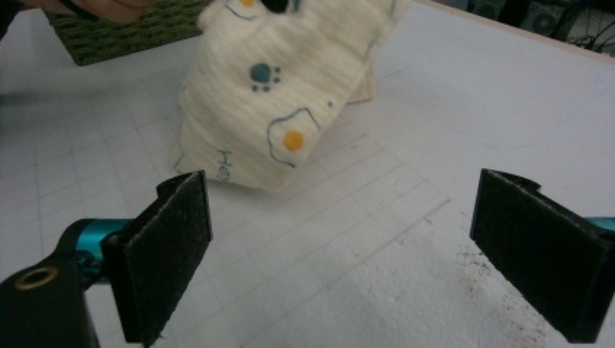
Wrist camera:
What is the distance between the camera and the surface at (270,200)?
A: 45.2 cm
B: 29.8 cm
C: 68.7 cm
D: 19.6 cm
D

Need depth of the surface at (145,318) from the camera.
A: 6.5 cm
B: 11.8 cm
A

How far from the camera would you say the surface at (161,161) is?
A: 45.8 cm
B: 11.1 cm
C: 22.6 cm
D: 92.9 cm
C

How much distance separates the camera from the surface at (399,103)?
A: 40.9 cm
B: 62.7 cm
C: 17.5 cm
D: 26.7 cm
D

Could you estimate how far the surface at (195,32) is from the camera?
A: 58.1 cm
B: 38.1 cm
B

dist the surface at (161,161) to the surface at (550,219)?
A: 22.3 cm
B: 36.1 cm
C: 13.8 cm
A

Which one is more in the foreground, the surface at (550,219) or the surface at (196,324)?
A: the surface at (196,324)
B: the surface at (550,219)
B

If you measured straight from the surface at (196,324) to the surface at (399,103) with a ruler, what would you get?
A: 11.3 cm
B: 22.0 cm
B

